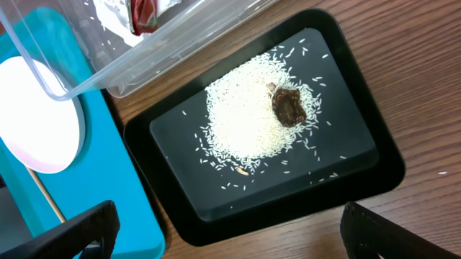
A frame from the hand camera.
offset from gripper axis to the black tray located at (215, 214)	left 20 mm; down 178 mm
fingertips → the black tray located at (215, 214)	253 mm
